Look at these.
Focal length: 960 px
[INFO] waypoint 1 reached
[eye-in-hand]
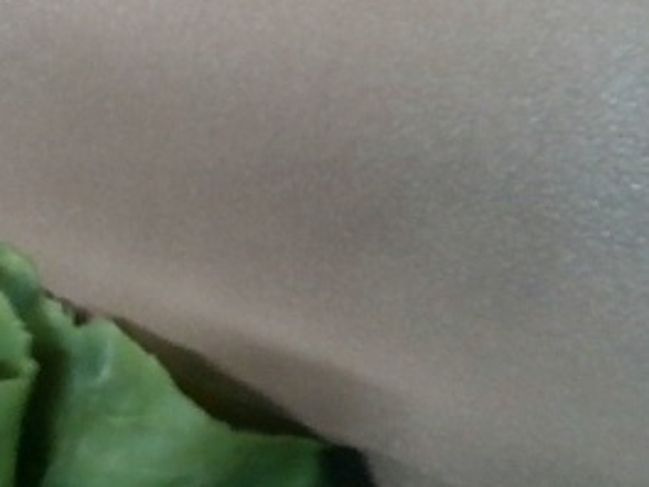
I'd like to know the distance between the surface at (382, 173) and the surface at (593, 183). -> 3.1 cm
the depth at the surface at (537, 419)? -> 15.7 cm
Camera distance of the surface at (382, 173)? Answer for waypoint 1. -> 14.5 cm
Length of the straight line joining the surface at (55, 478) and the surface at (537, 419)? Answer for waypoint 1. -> 7.4 cm
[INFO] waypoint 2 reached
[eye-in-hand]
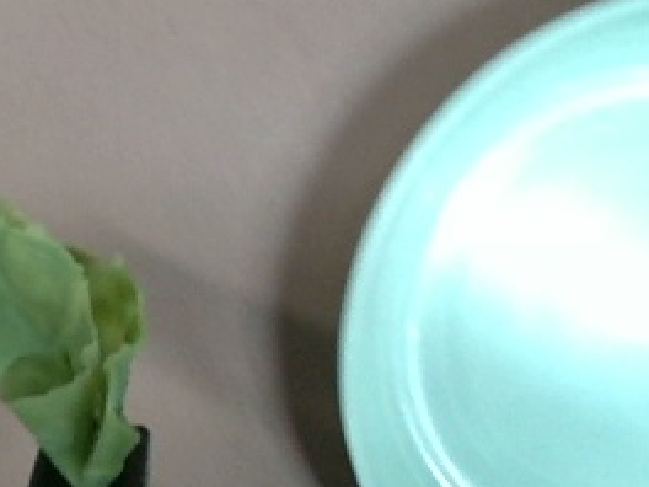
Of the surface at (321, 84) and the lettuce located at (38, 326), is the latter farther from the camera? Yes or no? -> No
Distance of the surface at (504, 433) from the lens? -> 29.8 cm
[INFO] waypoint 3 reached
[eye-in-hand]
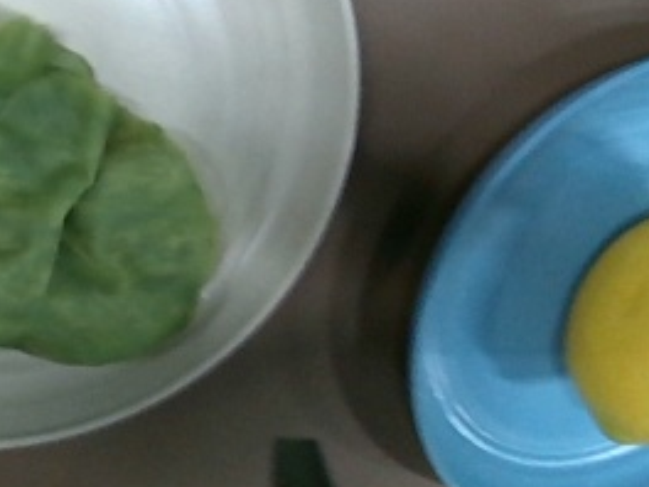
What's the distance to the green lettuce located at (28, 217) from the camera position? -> 25.5 cm
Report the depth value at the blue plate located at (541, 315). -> 36.1 cm
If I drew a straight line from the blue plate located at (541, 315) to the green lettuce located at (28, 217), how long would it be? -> 19.2 cm
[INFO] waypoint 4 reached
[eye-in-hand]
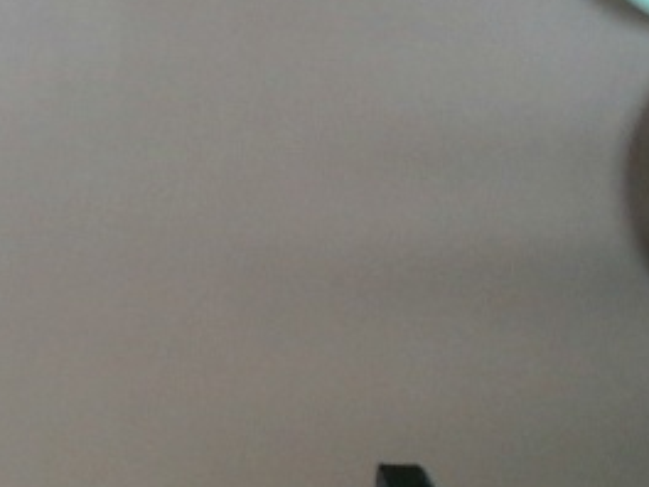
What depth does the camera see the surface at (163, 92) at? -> 59.2 cm
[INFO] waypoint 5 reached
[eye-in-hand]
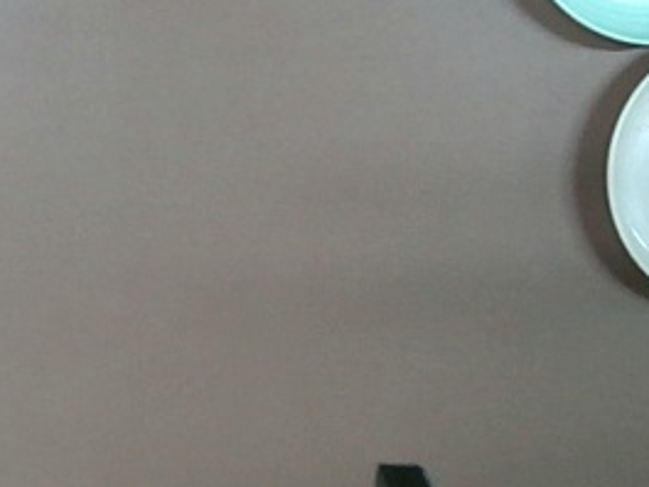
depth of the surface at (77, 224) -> 65.2 cm
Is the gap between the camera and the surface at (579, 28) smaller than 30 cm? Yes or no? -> No
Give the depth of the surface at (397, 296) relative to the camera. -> 70.5 cm
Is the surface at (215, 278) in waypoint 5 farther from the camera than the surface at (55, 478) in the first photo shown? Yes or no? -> Yes
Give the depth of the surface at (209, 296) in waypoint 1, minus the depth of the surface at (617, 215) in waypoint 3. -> -20.8 cm
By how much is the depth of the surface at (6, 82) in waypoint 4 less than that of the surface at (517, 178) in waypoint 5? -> 12.9 cm
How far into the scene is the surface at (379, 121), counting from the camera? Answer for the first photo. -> 14.3 cm
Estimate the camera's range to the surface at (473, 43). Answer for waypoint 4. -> 61.3 cm
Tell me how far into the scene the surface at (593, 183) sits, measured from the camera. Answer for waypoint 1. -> 14.9 cm
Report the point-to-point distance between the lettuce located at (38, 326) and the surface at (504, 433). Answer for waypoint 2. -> 18.9 cm
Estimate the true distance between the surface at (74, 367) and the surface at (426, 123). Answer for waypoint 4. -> 27.8 cm
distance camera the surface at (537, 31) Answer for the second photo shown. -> 28.5 cm
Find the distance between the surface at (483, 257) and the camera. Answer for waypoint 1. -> 15.0 cm
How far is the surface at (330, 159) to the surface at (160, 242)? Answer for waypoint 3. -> 5.5 cm
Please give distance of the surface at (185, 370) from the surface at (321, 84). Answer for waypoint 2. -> 9.0 cm
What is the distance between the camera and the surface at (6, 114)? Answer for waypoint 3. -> 24.5 cm
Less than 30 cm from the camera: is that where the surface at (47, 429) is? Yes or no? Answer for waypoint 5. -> No
